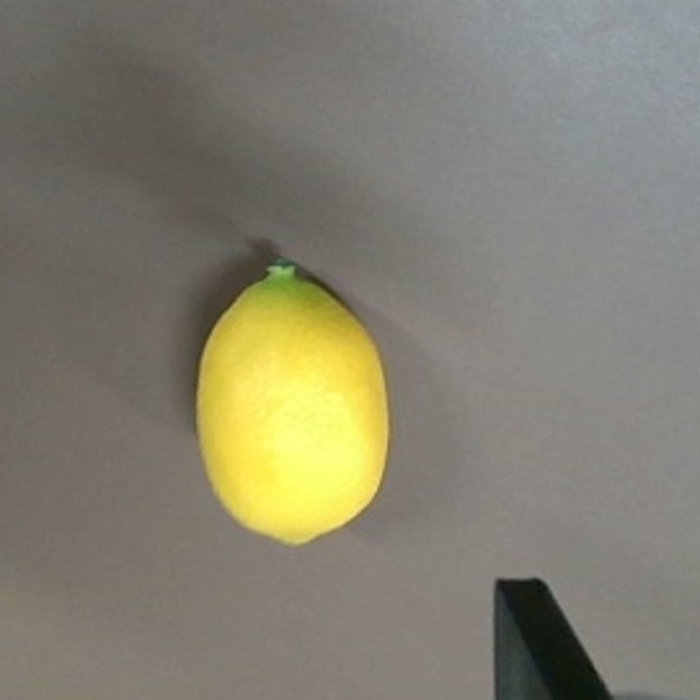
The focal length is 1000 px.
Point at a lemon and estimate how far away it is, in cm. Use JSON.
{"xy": [290, 396], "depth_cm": 29.8}
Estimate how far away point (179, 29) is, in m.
0.33
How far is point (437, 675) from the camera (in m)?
0.38
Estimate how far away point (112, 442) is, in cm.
37.8
